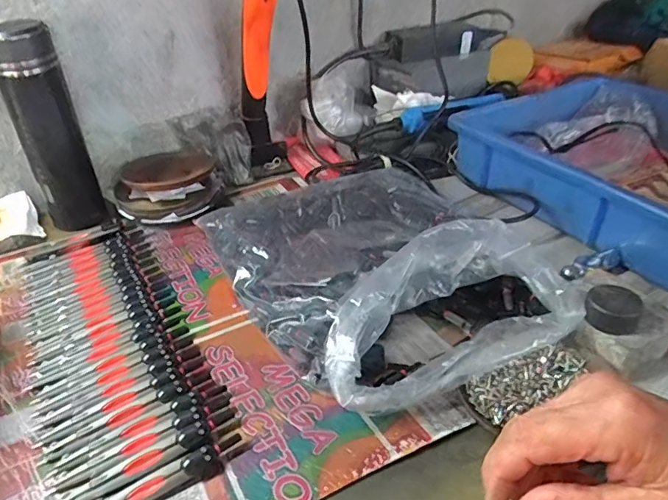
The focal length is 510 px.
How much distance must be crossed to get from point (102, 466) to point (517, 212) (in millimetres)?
512

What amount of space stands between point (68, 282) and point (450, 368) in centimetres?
37.9

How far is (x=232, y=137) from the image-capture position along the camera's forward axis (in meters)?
0.682

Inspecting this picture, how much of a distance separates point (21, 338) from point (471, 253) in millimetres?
410

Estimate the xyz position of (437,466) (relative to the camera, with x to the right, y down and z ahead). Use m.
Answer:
(0.069, 0.146, 0.353)

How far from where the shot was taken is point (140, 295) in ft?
1.572

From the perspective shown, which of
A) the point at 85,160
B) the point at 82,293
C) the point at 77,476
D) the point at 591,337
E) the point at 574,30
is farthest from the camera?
the point at 574,30

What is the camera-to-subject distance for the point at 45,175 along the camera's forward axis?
56.0 centimetres

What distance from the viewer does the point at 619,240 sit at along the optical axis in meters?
0.526

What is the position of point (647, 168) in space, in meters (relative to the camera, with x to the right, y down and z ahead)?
(0.406, -0.107, 0.707)

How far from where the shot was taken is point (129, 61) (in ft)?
2.014

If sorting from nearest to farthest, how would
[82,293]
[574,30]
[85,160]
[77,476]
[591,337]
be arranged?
[77,476] → [591,337] → [82,293] → [85,160] → [574,30]

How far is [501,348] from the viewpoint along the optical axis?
418 mm

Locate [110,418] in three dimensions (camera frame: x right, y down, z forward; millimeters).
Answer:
(-167, 126, 372)

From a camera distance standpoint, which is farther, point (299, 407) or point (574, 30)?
point (574, 30)

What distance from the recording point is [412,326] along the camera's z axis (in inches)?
18.22

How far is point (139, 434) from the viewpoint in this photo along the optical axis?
359mm

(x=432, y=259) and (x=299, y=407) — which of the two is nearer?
(x=299, y=407)

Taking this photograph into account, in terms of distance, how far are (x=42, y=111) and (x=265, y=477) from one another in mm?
441

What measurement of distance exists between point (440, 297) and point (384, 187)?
17.3cm

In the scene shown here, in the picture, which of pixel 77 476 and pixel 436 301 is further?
pixel 436 301

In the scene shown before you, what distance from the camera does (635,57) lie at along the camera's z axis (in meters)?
0.973

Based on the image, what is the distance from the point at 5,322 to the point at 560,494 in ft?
1.549
